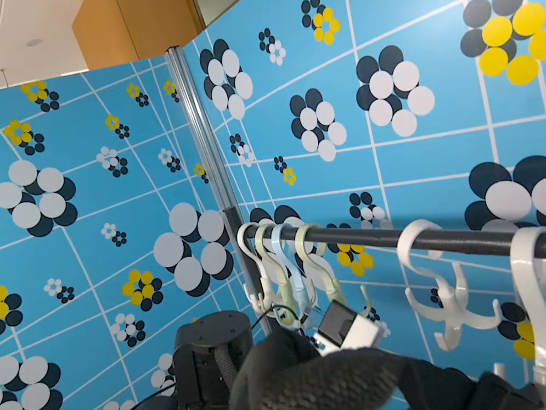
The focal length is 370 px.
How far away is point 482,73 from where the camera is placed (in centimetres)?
50.3

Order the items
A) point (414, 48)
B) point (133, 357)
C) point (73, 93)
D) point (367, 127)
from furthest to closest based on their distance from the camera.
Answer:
point (133, 357), point (73, 93), point (367, 127), point (414, 48)

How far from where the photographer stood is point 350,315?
32.3 centimetres

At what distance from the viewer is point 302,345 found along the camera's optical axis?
0.099 metres

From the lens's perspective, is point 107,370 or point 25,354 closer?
point 25,354

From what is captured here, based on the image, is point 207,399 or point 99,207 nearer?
point 207,399

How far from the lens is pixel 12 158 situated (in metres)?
0.688

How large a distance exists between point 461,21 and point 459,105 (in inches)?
4.05

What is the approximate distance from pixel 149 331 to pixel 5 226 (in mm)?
376

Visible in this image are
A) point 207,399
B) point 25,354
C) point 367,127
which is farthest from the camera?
point 25,354

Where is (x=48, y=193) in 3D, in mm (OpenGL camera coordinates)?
(-466, 22, -727)

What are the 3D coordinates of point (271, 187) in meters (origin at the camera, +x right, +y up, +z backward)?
(-0.004, 0.040, -0.861)

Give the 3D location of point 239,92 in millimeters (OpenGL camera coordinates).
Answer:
(-77, 238, -821)

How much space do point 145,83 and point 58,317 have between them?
0.527 m

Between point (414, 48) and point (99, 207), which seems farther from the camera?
point (99, 207)

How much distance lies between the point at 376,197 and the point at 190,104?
0.512 meters

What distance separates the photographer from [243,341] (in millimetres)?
324

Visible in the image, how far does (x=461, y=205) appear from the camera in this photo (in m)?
0.586

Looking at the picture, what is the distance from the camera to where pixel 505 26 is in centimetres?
47.0

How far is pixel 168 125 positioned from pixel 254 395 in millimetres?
893

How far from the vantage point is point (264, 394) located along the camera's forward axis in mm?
75

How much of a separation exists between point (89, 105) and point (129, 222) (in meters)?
0.260

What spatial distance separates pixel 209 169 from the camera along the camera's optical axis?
3.113ft
